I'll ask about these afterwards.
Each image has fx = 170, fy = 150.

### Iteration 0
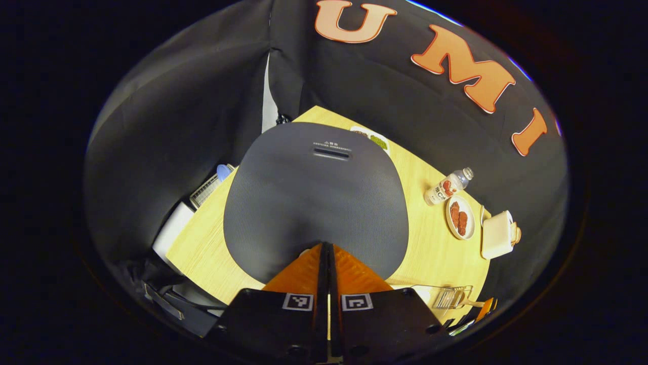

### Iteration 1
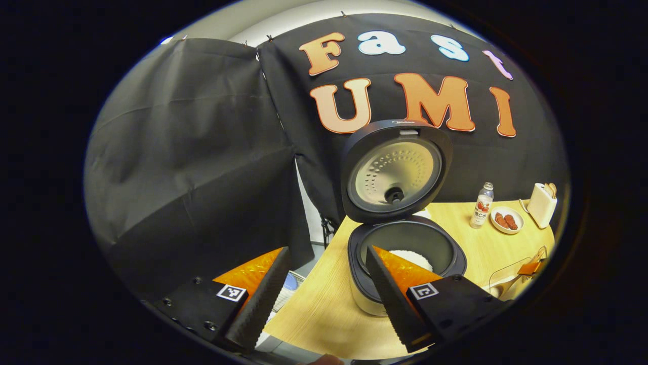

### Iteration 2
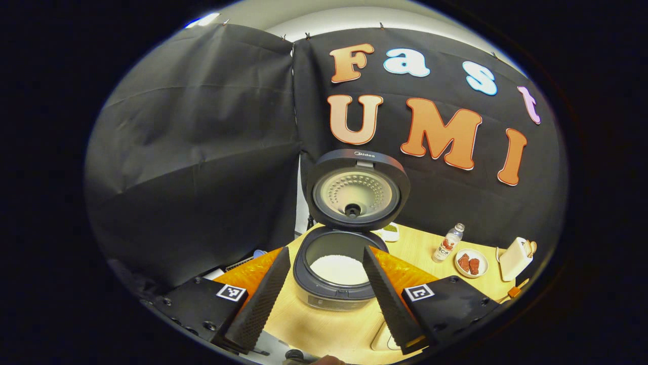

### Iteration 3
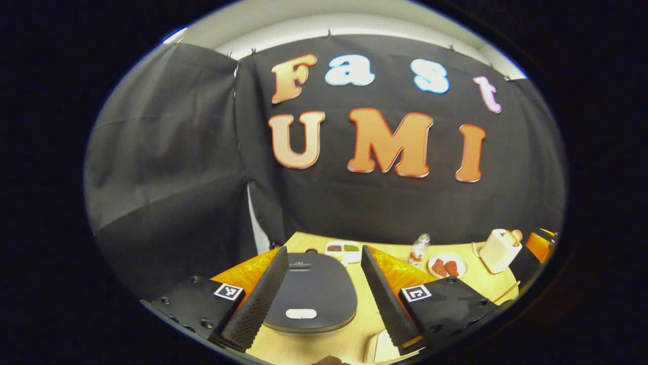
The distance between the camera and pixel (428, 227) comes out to 0.64 metres.
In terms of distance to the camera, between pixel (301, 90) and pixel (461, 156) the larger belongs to pixel (301, 90).
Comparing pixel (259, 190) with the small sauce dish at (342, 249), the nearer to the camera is the small sauce dish at (342, 249).
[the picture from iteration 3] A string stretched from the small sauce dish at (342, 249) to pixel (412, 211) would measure 0.37 metres.
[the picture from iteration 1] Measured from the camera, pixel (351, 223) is 0.68 metres away.
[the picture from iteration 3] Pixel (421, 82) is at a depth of 0.49 metres.
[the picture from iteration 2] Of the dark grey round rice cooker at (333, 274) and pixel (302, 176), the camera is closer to the dark grey round rice cooker at (333, 274).
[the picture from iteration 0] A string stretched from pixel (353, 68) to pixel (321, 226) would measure 0.66 metres.
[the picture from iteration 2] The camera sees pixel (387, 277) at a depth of 0.09 metres.
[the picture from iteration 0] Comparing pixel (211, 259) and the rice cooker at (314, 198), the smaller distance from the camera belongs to the rice cooker at (314, 198).
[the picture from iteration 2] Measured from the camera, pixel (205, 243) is 0.61 metres away.
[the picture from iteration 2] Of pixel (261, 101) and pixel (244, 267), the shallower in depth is pixel (244, 267).
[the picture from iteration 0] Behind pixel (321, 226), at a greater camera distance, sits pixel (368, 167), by 0.05 metres.
